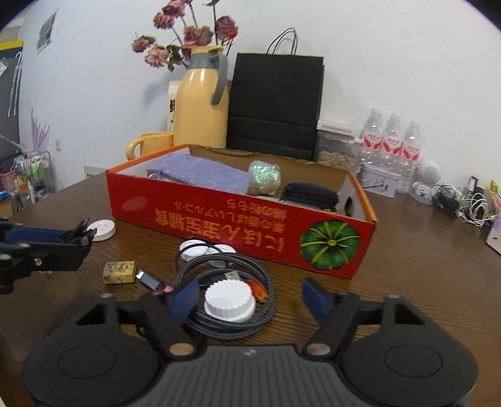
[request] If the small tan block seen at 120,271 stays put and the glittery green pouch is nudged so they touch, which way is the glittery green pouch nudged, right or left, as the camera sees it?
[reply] Left
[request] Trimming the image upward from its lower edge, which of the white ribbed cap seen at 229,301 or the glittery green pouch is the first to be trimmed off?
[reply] The white ribbed cap
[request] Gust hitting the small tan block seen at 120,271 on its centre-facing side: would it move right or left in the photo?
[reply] Left
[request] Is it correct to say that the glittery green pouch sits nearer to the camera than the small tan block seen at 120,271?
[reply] No
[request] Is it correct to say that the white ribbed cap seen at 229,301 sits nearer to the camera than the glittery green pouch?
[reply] Yes
